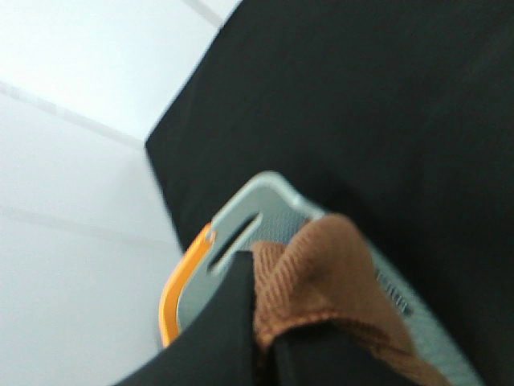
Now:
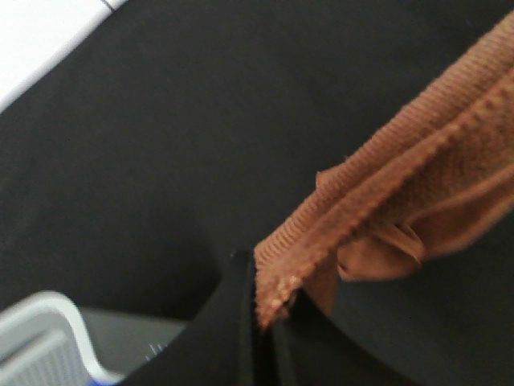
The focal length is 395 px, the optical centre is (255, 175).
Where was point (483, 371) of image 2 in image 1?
out of view
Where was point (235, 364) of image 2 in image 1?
on the gripper
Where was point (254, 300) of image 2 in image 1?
on the gripper
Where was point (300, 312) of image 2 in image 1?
on the gripper
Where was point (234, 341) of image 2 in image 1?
on the gripper
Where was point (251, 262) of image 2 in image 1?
on the gripper
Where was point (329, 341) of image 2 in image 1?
on the gripper
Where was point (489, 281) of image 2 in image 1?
out of view
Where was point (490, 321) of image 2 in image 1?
out of view
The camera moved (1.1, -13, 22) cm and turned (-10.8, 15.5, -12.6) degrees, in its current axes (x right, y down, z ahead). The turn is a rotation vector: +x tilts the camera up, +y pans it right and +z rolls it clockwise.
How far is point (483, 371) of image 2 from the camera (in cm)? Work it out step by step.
Match in image 1: out of view, so can't triangulate
Depth by eye ≈ 32.2 cm
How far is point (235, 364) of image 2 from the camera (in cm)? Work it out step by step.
Match in image 1: it moves with the camera, so can't triangulate
Depth by eye ≈ 6.4 cm
